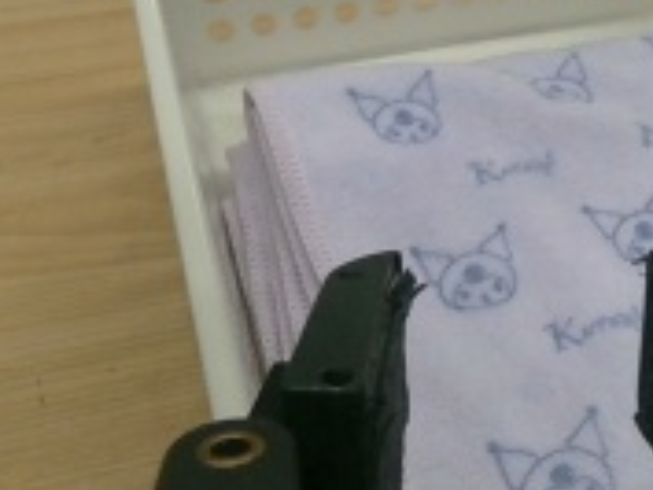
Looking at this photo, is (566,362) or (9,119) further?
(9,119)

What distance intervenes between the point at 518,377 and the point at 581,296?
0.031 meters

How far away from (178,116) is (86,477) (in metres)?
0.100

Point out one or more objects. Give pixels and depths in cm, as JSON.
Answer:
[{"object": "towel", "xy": [621, 252], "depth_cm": 21.5}]

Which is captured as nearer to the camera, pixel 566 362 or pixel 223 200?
pixel 566 362

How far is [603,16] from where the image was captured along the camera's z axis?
1.041 feet

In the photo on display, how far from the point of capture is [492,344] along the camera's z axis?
0.654 feet

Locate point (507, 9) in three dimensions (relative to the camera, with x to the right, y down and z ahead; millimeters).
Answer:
(71, -92, 307)

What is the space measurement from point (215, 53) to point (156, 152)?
0.137 feet

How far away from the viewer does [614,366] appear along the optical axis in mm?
193

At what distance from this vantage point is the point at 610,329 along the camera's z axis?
20.0 cm

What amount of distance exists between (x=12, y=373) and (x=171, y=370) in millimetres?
43

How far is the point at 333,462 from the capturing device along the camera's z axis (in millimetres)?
77

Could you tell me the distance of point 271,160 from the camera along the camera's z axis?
0.237 m

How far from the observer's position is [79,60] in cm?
31.7

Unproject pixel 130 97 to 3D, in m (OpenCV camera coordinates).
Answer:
(-0.068, -0.053, 0.303)

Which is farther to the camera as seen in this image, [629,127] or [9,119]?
[9,119]

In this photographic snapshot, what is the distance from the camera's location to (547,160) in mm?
236
